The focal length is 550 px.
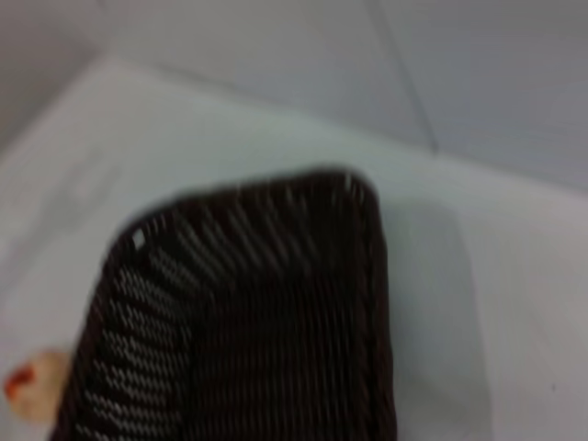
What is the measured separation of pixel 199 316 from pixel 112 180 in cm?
24.9

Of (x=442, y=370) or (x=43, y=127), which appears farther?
(x=43, y=127)

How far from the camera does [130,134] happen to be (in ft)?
2.173

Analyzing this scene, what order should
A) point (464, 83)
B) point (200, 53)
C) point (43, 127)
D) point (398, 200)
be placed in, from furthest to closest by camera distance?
point (43, 127) → point (200, 53) → point (398, 200) → point (464, 83)

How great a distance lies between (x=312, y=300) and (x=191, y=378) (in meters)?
0.110

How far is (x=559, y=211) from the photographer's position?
0.388m

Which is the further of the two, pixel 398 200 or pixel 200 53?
pixel 200 53

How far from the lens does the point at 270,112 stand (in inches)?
22.71

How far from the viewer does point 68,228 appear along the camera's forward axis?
610 mm

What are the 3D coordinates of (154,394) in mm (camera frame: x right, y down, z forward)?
(-103, 122, 395)

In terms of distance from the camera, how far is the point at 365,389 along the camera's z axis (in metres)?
0.271

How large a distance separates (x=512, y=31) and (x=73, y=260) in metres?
0.466

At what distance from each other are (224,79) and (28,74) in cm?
33.2

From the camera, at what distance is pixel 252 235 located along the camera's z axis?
0.424 m

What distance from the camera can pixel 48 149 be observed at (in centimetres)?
72.7

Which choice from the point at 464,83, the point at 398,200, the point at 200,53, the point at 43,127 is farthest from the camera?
the point at 43,127

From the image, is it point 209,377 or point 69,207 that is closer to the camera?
point 209,377

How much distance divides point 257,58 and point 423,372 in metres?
0.311

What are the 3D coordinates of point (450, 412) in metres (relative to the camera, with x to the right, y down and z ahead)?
(0.093, 0.118, 0.347)

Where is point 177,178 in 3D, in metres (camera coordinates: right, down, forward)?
(-0.127, -0.045, 0.579)

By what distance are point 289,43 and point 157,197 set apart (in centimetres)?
22.1

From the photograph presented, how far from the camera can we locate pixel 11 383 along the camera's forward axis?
455 millimetres

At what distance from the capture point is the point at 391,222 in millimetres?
442
